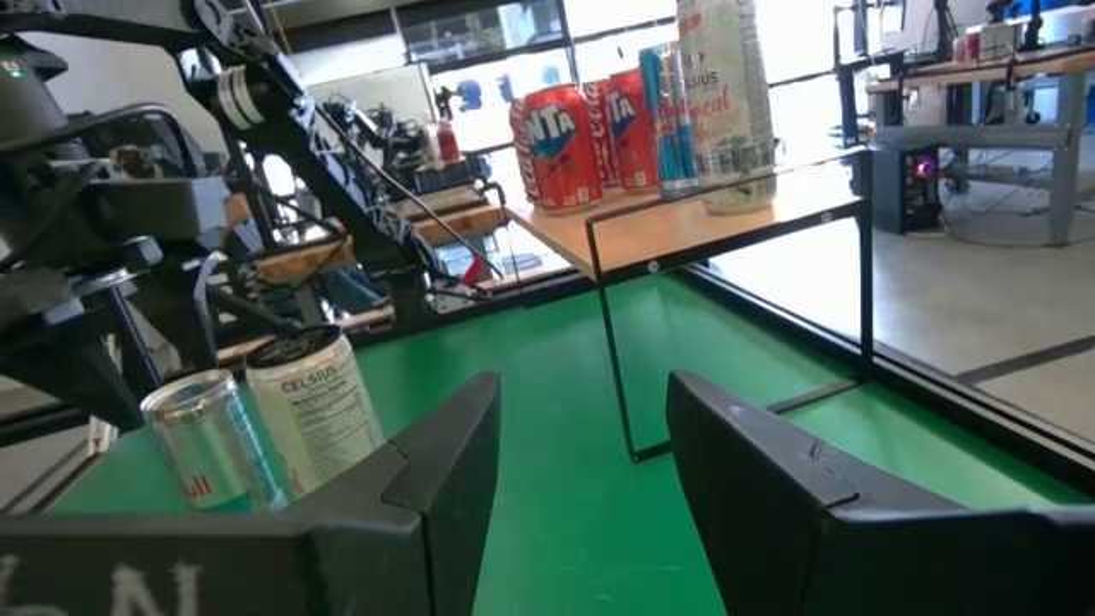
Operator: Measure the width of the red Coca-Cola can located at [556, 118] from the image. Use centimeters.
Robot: about 6.0cm
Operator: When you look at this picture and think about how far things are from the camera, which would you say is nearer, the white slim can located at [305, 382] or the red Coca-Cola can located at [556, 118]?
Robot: the white slim can
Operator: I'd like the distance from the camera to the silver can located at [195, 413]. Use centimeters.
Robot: about 38.1cm
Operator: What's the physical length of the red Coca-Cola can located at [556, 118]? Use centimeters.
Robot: about 11.8cm
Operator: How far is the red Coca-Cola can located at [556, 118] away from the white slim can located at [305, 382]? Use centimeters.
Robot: about 34.2cm
